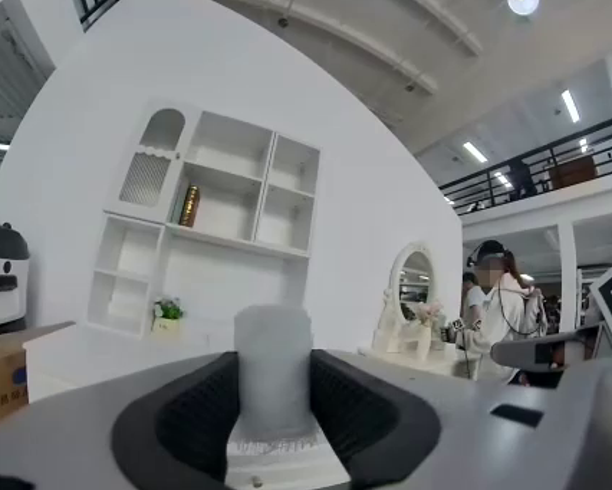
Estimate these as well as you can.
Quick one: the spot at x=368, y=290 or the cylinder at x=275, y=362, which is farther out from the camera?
The spot at x=368, y=290
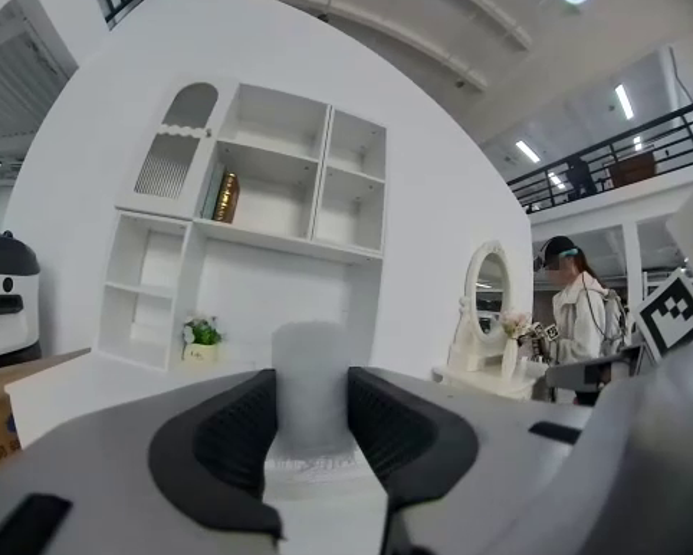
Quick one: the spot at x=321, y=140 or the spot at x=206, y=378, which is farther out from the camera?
The spot at x=321, y=140
